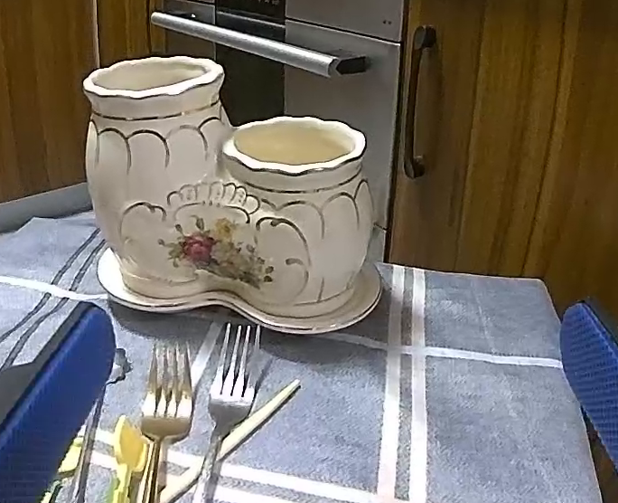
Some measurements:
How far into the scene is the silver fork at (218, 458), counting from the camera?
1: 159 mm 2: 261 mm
2
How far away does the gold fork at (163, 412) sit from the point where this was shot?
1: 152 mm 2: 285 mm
2
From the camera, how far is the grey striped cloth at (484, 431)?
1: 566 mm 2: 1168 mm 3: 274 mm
3
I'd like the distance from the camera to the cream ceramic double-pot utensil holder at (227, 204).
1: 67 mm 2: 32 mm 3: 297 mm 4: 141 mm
3
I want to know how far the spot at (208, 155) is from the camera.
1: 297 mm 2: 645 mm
1
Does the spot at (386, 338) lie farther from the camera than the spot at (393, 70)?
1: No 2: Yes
1
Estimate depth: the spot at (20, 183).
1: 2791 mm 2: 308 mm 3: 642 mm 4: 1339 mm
4
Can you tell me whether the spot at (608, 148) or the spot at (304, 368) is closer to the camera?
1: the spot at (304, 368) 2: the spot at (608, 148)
1
